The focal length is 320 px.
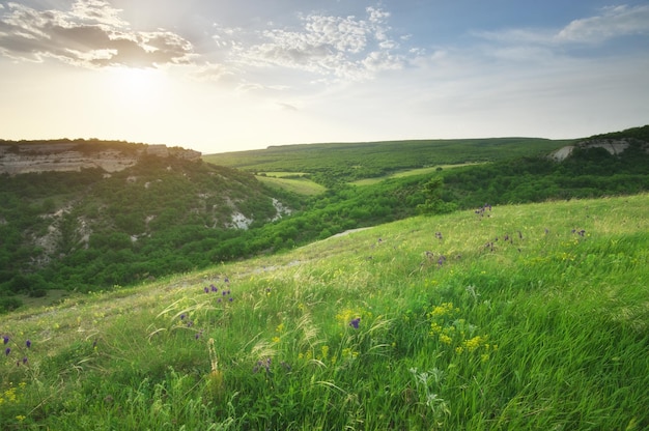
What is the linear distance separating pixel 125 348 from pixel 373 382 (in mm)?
3417

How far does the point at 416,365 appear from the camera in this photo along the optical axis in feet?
8.89

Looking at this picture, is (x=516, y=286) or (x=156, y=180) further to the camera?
(x=156, y=180)

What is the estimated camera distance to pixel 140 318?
5523mm

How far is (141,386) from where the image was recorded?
9.64 ft

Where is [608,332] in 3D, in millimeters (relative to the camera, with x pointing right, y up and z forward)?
(2618, -1077, 2938)

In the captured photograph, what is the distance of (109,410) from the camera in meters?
2.62

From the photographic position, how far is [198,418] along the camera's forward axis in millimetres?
2346

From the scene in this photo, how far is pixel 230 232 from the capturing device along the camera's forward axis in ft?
148

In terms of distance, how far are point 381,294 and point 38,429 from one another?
12.7 feet

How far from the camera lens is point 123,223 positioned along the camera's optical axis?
42906 millimetres

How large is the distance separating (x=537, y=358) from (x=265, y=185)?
6863 cm

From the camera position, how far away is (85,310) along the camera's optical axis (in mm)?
10516

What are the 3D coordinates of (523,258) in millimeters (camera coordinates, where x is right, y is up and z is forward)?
(3618, -784, 5797)

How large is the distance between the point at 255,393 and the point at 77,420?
4.60 ft

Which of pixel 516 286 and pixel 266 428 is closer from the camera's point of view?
pixel 266 428

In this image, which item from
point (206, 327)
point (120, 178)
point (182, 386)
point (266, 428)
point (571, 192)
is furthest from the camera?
point (120, 178)

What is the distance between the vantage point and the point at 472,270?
5.06 metres

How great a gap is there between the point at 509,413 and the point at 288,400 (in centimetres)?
157

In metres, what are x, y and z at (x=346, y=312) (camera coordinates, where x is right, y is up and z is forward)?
(0.25, -1.10, 3.61)

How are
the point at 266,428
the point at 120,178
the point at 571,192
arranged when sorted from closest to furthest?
the point at 266,428, the point at 571,192, the point at 120,178

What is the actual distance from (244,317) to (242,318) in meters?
0.03

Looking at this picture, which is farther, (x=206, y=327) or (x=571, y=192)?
(x=571, y=192)
